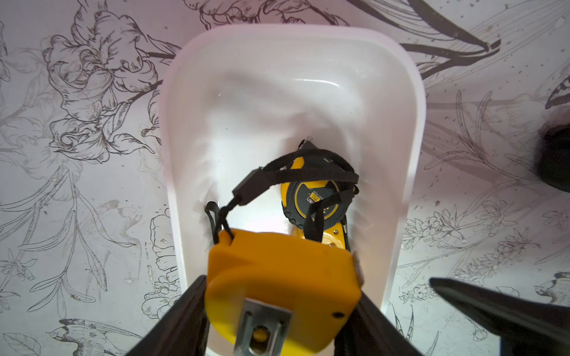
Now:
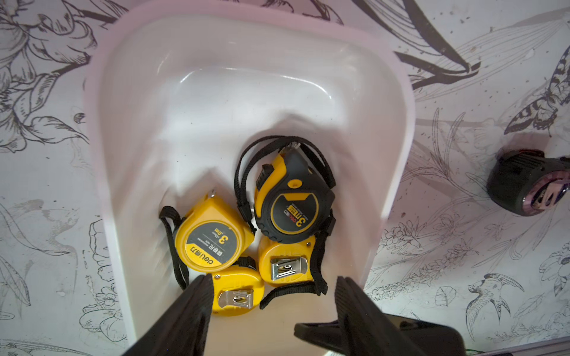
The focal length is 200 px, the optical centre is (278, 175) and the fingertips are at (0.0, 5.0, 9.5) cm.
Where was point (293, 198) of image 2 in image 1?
[314, 186]
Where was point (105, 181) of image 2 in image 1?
[171, 173]
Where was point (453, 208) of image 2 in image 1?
[497, 194]
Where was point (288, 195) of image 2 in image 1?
[308, 183]
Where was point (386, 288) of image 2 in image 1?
[429, 286]
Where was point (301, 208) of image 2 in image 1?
[322, 194]
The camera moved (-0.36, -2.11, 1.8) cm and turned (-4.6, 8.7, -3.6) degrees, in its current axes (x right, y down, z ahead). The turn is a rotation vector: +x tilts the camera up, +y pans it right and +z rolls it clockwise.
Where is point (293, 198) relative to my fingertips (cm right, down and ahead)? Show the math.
Same point in image 1: (314, 186)
Lens distortion: small
With the camera's turn undone = (314, 186) rotated by (4.6, -8.7, 3.6) degrees = (283, 171)
Disparity in y = 171 - 198 = -27 px
Pixels from centre = 171 - 175 = -4 px
Depth = (focal length * move down - pixels from centre * move ahead) / disparity = (200 * (-2.11) - (-4) * 1.8) / (-27) = (-422 - (-7.2)) / (-27) = -414.8 / (-27) = 15.4 cm
Right of the camera = (x - centre x) * depth / focal length = (293 - 278) * 15.4 / 200 = 1.2 cm
Down from the camera = (y - centre y) * depth / focal length = (198 - 175) * 15.4 / 200 = 1.8 cm
Offset = (right, down, depth) - fingertips = (1.2, 1.8, 15.4) - (0.0, 5.0, 9.5) = (1.2, -3.2, 5.9) cm
Would closing now pinch that exact spot? no
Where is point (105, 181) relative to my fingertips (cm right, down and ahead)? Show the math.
Same point in image 1: (171, 173)
Lens distortion: small
With the camera's turn undone = (171, 173) rotated by (4.6, -8.7, 3.6) degrees = (128, 147)
Disparity in y = 147 - 181 = -34 px
Pixels from centre = 147 - 175 = -28 px
Depth = (focal length * move down - pixels from centre * move ahead) / disparity = (200 * (-2.11) - (-28) * 1.8) / (-34) = (-422 - (-50.4)) / (-34) = -371.6 / (-34) = 10.9 cm
Right of the camera = (x - centre x) * depth / focal length = (105 - 278) * 10.9 / 200 = -9.4 cm
Down from the camera = (y - centre y) * depth / focal length = (181 - 175) * 10.9 / 200 = 0.3 cm
Offset = (right, down, depth) - fingertips = (-9.4, 0.3, 10.9) - (0.0, 5.0, 9.5) = (-9.4, -4.7, 1.4) cm
Would closing now pinch that exact spot? no
